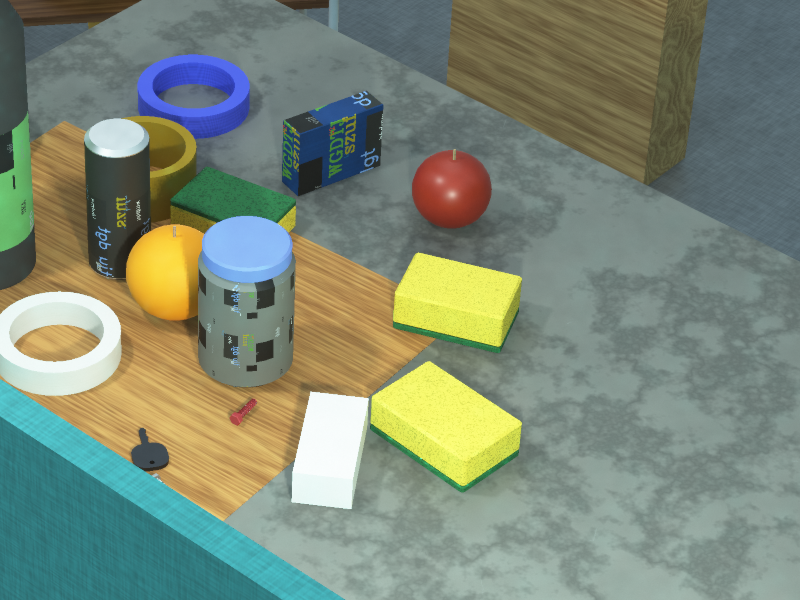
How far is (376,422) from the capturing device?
1964mm

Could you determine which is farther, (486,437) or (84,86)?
(84,86)

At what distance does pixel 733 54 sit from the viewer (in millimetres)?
3665

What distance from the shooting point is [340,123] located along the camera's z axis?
219.4 centimetres

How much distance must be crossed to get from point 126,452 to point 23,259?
0.776ft

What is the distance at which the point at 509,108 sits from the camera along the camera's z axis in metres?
3.478

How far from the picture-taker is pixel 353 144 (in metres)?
2.219

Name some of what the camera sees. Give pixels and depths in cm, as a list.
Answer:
- bolt [242, 412]: 197.4 cm

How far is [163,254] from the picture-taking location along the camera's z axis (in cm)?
202.5

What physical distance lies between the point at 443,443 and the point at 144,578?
68.8cm

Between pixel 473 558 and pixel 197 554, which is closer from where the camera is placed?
pixel 197 554

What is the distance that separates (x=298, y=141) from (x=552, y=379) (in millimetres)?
326

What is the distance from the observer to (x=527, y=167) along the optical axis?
2.265 meters

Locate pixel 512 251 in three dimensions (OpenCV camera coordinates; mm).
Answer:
(98, -42, 2166)

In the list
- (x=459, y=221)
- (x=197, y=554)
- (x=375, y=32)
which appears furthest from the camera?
(x=375, y=32)

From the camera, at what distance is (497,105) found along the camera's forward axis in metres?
3.491

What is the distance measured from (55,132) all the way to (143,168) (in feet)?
0.825

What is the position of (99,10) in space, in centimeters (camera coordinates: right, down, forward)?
(-38.8, -37.4, 322.9)
